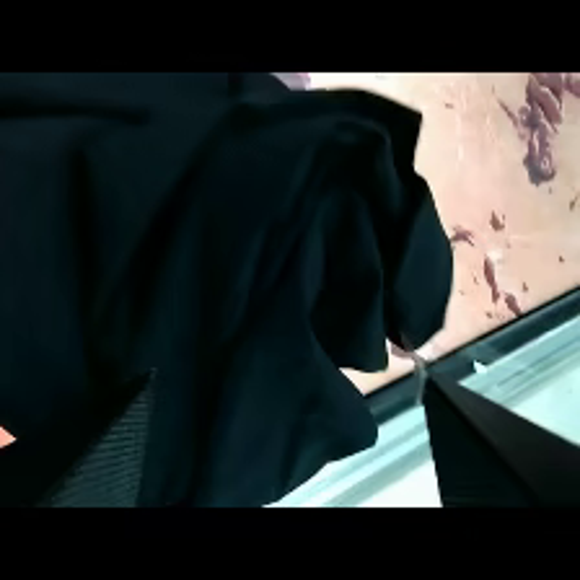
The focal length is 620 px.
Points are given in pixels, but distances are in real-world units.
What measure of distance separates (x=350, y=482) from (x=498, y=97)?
0.32 meters

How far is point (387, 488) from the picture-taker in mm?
445

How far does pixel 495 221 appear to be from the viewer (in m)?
0.50

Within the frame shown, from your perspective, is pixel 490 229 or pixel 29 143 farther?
pixel 490 229

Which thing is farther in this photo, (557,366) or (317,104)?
(557,366)

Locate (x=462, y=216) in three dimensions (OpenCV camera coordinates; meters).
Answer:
(0.148, -0.065, 0.480)

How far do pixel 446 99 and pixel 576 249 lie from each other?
0.20m

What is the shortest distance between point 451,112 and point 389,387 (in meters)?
0.21

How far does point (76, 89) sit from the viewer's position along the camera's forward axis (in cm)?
32.0

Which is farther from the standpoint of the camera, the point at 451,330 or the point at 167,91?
the point at 451,330

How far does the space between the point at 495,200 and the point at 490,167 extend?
2.7 cm

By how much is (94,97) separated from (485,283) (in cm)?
33.0

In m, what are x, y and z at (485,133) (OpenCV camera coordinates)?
(0.168, -0.131, 0.487)

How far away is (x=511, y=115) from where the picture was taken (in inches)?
19.60

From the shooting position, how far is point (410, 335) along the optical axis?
448 mm

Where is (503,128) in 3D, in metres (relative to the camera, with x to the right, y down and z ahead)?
(0.186, -0.137, 0.496)

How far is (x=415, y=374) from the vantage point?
1.509 ft

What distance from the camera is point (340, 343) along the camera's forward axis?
39.5cm

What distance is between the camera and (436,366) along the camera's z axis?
0.48m

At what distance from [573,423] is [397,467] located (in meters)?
0.21

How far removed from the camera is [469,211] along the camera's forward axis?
1.587 ft
